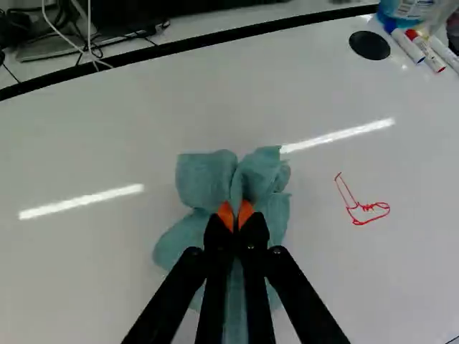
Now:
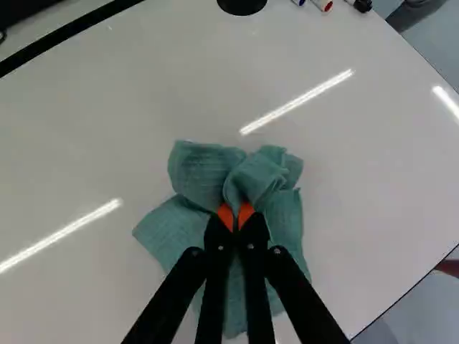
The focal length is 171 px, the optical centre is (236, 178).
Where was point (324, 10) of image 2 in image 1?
[437, 71]
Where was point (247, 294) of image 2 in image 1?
on the gripper
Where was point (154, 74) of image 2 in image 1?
[295, 87]
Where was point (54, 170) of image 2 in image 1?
[206, 142]
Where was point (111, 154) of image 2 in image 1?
[255, 141]
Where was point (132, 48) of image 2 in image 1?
[278, 63]
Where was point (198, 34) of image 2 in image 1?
[333, 65]
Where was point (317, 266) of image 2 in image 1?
[423, 279]
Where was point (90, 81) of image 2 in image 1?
[242, 80]
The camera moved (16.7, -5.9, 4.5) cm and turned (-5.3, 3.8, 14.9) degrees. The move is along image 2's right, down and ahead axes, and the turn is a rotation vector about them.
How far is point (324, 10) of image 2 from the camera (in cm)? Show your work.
In image 1: (437, 71)
Lens distortion: too large to triangulate
Depth by eye: about 28.6 cm
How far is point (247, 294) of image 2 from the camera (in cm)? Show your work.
In image 1: it moves with the camera, so can't triangulate
Depth by eye: about 9.6 cm
